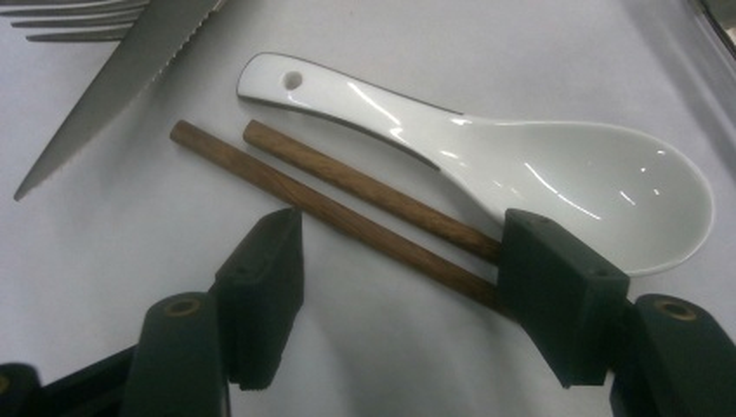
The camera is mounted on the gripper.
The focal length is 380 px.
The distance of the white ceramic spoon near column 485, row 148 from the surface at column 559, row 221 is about 2.8 cm.
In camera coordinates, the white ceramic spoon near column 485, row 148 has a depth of 10.8 cm.
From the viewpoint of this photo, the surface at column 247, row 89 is 11.7 cm away.
